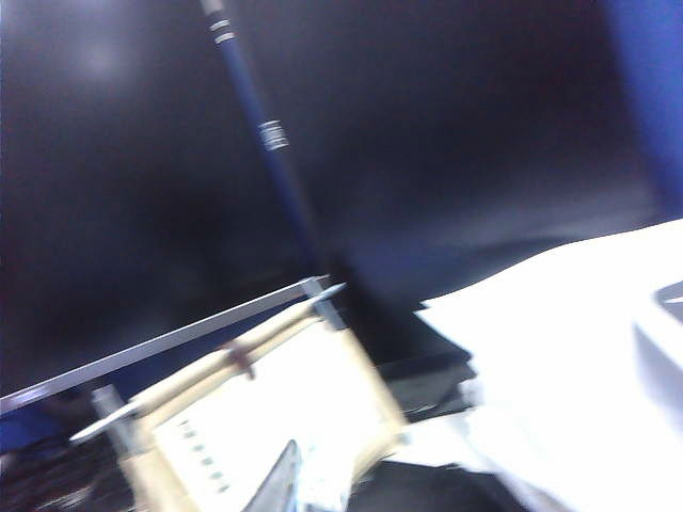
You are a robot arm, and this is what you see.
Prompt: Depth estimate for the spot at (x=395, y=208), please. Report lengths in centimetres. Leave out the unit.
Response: 48.7

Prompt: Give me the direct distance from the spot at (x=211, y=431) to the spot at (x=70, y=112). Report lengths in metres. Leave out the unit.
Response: 0.328

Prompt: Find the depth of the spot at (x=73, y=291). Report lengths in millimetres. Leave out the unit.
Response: 489

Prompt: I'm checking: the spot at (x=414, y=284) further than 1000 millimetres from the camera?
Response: no

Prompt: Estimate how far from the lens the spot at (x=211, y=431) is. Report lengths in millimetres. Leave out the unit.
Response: 368

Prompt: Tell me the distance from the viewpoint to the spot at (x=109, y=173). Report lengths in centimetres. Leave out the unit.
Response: 48.2

